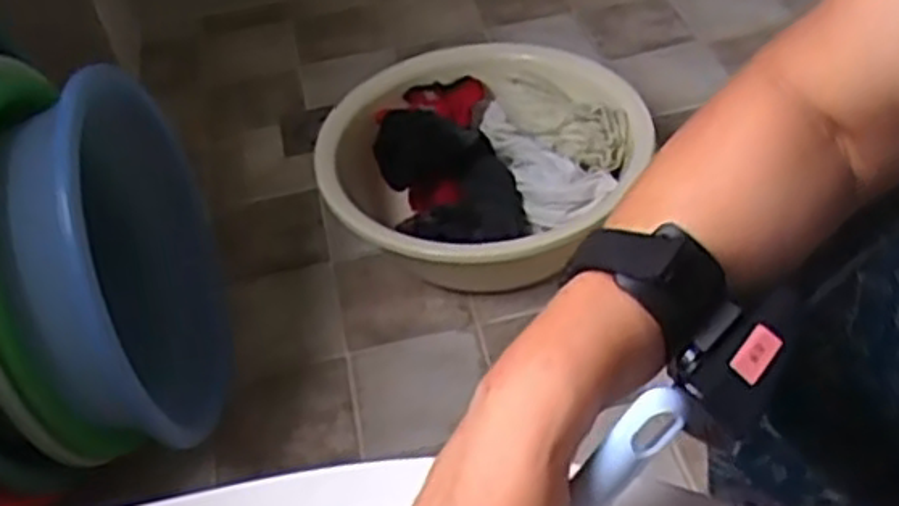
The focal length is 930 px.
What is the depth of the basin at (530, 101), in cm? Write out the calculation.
Edge pixels: (313, 150), (654, 150)
Physical span ≈ 41.4 cm
Span in pixels = 654 - 313 = 341 px
Distance = focal length × physical span / span in pixels = 930 × 41.4 / 341 = 112.9 cm
